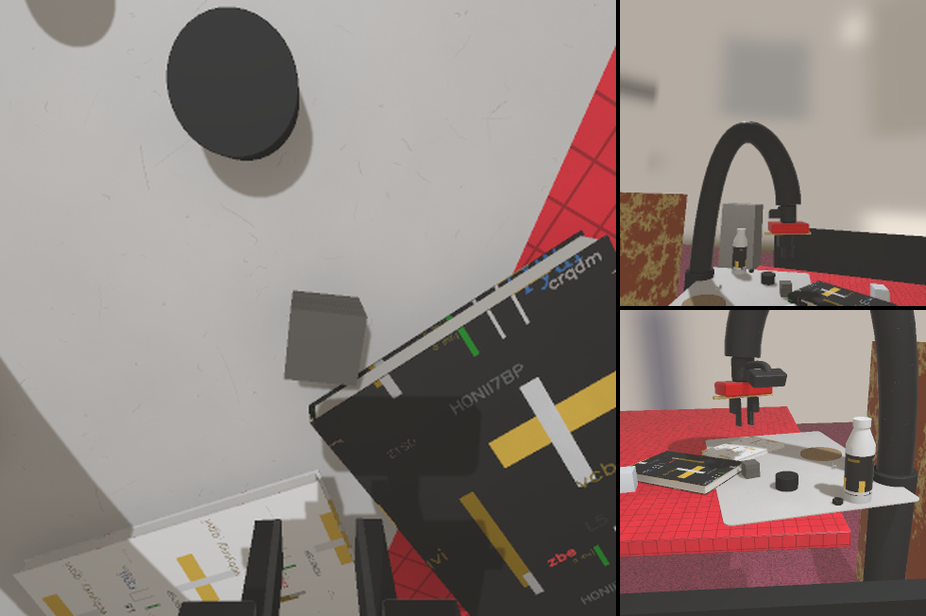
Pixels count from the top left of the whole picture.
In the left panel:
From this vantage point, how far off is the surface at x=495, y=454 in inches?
approximately 8.1 inches
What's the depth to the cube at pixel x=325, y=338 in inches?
approximately 6.9 inches
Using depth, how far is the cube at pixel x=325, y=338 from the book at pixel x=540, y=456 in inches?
approximately 5.0 inches
